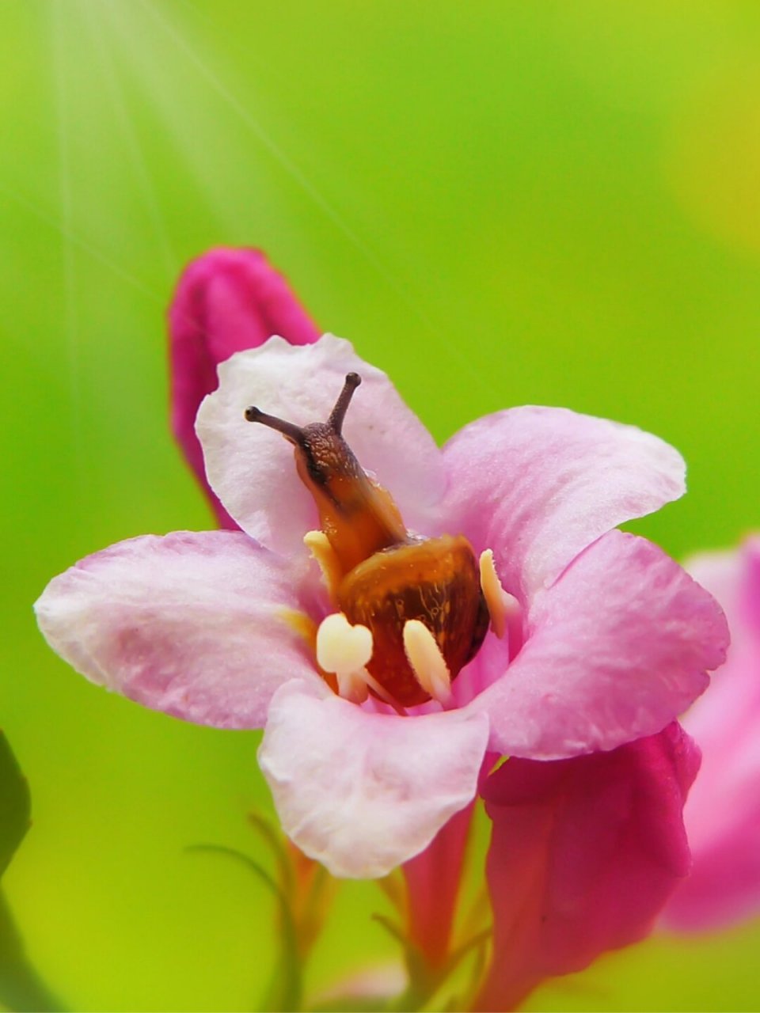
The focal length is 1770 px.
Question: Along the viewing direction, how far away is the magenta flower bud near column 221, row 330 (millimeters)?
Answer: 114

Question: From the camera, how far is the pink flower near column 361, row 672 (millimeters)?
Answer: 92

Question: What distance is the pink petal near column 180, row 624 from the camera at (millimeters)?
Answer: 90

